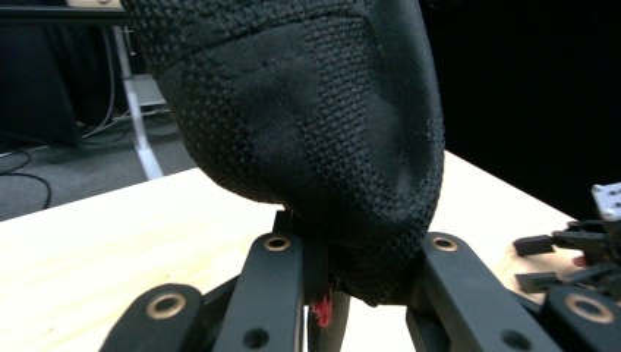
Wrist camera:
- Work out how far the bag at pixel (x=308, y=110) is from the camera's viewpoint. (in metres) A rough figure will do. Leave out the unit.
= 0.06
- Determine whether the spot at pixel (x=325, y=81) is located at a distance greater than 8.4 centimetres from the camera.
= No
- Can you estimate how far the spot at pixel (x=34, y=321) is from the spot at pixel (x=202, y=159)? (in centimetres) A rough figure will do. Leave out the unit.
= 35
